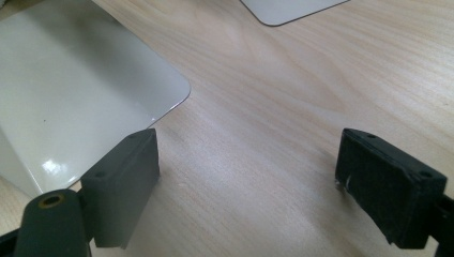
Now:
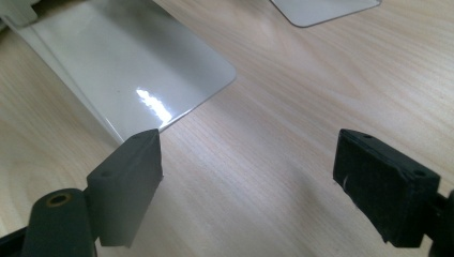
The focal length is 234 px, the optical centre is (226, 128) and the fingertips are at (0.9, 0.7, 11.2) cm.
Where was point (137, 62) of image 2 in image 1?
[73, 83]
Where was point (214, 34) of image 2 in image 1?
[168, 42]
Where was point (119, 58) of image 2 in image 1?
[51, 79]
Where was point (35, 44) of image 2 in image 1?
out of view
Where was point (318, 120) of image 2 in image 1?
[291, 143]
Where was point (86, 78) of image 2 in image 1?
[7, 107]
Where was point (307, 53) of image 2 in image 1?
[279, 57]
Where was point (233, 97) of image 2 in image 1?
[185, 120]
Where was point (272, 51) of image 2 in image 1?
[236, 58]
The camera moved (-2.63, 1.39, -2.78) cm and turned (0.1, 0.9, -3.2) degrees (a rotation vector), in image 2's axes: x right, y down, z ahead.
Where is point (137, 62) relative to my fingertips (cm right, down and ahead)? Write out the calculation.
Same point in image 1: (73, 83)
Lens distortion: small
Corrected for the turn = (73, 83) rotated by (-0.1, -0.9, 3.2) degrees = (71, 74)
Disparity in x = 71 - 137 = -66 px
Pixels from centre = 71 - 226 = -155 px
Depth = (focal length × move right - pixels from centre × move ahead) / disparity = (234 × (-2.63) - (-155) × (-2.78)) / (-66) = (-615.42 - 430.9) / (-66) = -1046.32 / (-66) = 15.9 cm
Right of the camera = (x - centre x) × depth / focal length = (137 - 226) × 15.9 / 234 = -6.0 cm
Down from the camera = (y - centre y) × depth / focal length = (62 - 128) × 15.9 / 234 = -4.5 cm
From the fingertips = (right, down, depth) - fingertips = (-6.0, -4.5, 15.9) - (0.9, 0.7, 11.2) = (-6.9, -5.2, 4.7) cm
Between the fingers? no
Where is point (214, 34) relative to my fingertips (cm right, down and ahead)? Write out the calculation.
Same point in image 1: (168, 42)
Lens distortion: small
Corrected for the turn = (168, 42) rotated by (-0.1, -0.9, 3.2) degrees = (169, 39)
Disparity in x = 169 - 214 = -45 px
Pixels from centre = 169 - 226 = -57 px
Depth = (focal length × move right - pixels from centre × move ahead) / disparity = (234 × (-2.63) - (-57) × (-2.78)) / (-45) = (-615.42 - 158.46) / (-45) = -773.88 / (-45) = 17.2 cm
Right of the camera = (x - centre x) × depth / focal length = (214 - 226) × 17.2 / 234 = -0.9 cm
Down from the camera = (y - centre y) × depth / focal length = (34 - 128) × 17.2 / 234 = -6.9 cm
From the fingertips = (right, down, depth) - fingertips = (-0.9, -6.9, 17.2) - (0.9, 0.7, 11.2) = (-1.8, -7.6, 6.0) cm
Between the fingers? no
